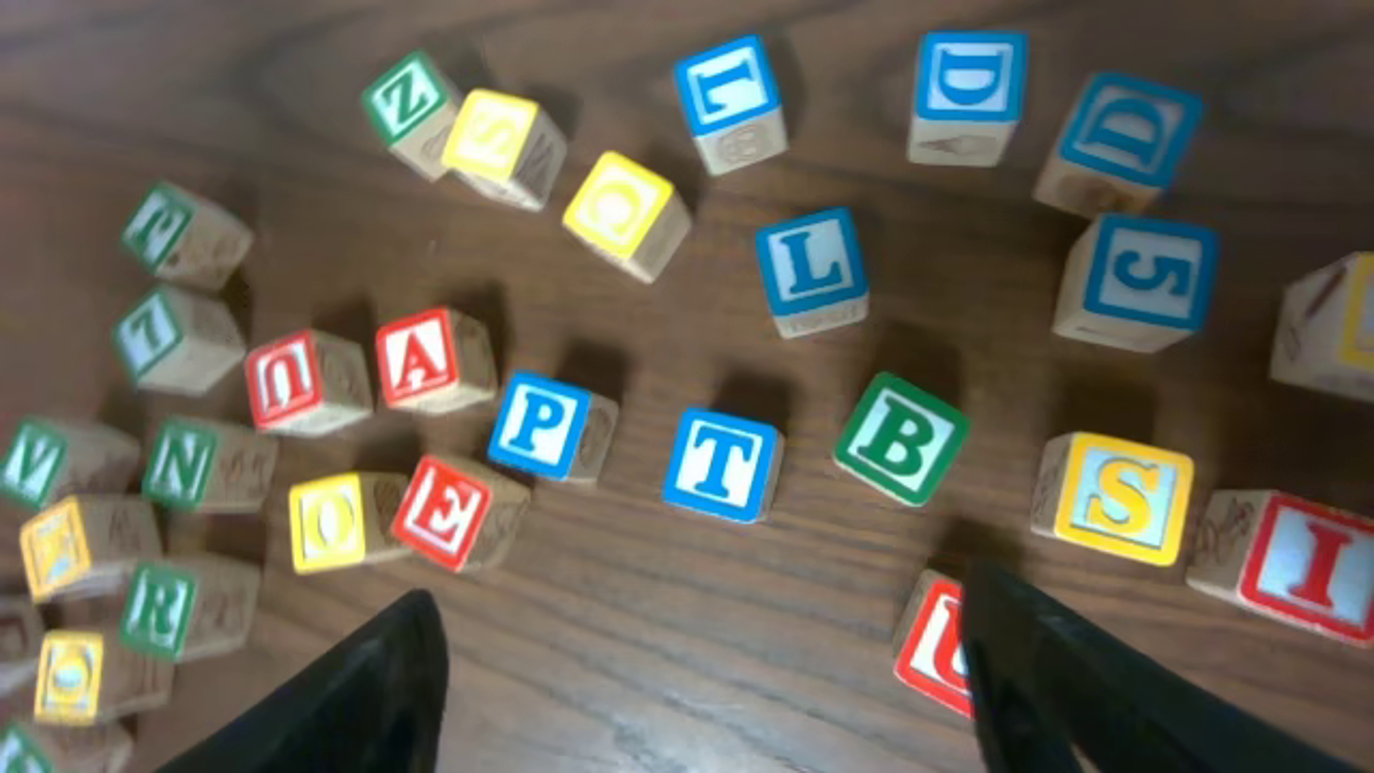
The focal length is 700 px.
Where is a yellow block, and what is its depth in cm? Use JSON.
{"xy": [623, 196], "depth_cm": 23.6}
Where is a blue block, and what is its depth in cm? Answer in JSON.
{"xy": [726, 447], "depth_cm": 21.3}
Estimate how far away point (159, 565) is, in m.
0.258
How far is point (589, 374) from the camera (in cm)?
26.1
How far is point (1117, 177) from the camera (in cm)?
19.9
